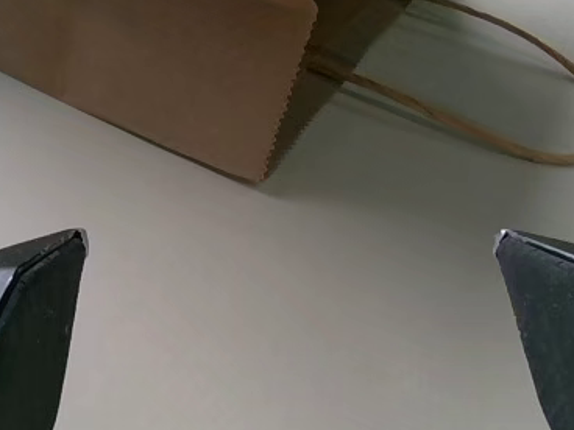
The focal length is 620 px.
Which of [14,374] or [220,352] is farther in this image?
[220,352]

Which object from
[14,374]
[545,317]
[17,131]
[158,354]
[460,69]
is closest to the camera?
[14,374]

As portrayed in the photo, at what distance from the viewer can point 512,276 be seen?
0.104 m

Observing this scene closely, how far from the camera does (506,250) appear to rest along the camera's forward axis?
10.6cm

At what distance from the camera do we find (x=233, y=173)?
207mm

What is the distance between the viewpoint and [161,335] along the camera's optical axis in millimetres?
165

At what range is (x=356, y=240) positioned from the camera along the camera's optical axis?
198mm

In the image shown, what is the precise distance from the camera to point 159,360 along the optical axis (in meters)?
0.160

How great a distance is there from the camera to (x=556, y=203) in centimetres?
22.3

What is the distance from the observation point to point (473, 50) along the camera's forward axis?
284 mm

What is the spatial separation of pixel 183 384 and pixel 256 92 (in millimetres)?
88

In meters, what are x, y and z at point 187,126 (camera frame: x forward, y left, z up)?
(0.204, 0.033, 0.029)

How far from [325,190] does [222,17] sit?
67mm

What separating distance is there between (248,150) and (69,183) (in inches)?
2.35

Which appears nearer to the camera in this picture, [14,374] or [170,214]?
[14,374]

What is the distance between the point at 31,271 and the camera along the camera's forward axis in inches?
3.02

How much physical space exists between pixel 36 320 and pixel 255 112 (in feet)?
0.410

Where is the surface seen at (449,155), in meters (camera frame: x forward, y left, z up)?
(0.232, -0.059, 0.022)

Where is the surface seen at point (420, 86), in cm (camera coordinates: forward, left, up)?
(25.9, -5.4, 5.3)

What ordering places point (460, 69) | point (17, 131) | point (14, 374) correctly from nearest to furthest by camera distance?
point (14, 374) < point (17, 131) < point (460, 69)

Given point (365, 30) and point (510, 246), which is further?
point (365, 30)

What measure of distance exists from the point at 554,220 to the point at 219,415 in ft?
0.442

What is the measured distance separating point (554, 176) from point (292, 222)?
10.3 centimetres
